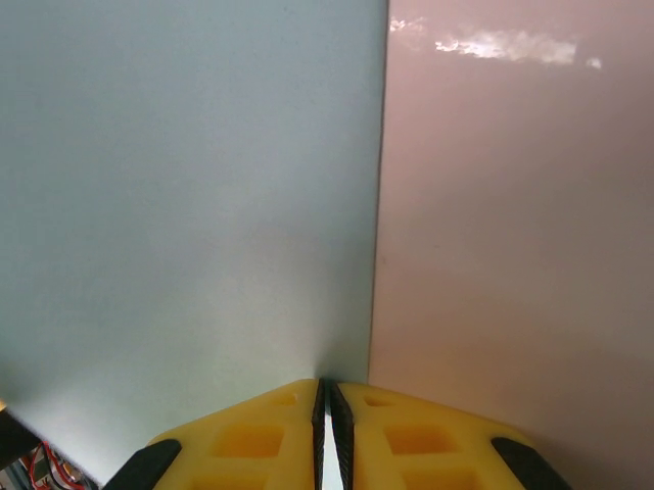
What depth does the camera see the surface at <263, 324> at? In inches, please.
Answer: About 4.0 in from the camera.
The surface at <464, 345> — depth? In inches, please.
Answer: Depth: 2.6 in.
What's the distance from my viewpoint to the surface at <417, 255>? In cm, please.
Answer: The depth is 6.5 cm.
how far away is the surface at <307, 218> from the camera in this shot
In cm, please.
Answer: Its depth is about 8.1 cm.
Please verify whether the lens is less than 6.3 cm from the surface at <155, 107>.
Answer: no
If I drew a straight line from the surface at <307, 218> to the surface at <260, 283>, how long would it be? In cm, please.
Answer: 2.5 cm or so.
